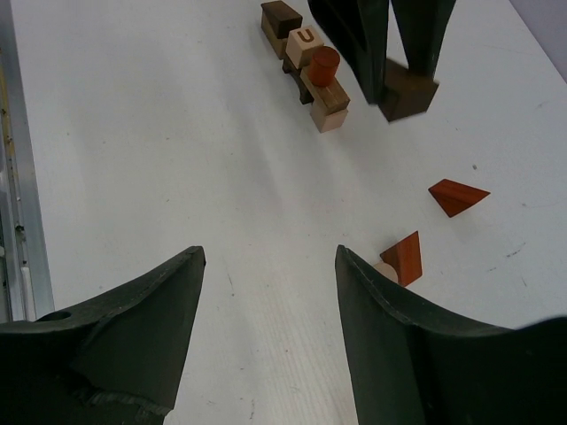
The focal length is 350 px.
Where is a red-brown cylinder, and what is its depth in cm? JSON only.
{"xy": [324, 66], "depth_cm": 35.3}
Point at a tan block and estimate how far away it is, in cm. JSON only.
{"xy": [332, 121], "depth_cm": 39.8}
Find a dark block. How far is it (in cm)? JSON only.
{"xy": [283, 16], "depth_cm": 39.9}
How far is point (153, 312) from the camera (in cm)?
9.3
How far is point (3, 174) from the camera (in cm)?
34.6
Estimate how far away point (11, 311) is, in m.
0.305
